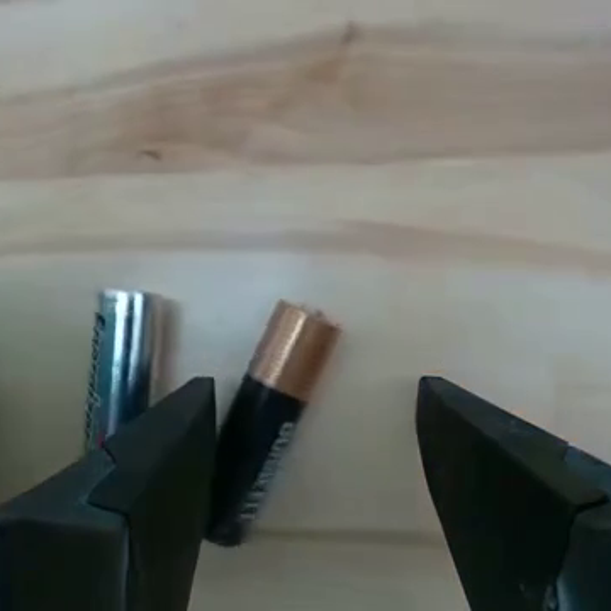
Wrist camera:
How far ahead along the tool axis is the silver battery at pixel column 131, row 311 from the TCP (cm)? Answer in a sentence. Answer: The silver battery at pixel column 131, row 311 lies ahead of the gripper tips, along the gripper axis, by 1.0 centimetres.
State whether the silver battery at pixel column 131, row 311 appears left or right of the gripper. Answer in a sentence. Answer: For alignment with the silver battery at pixel column 131, row 311, the direction of travel is left.
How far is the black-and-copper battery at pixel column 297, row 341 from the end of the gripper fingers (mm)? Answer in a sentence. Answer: The black-and-copper battery at pixel column 297, row 341 lies roughly 13 millimetres from the fingertips.
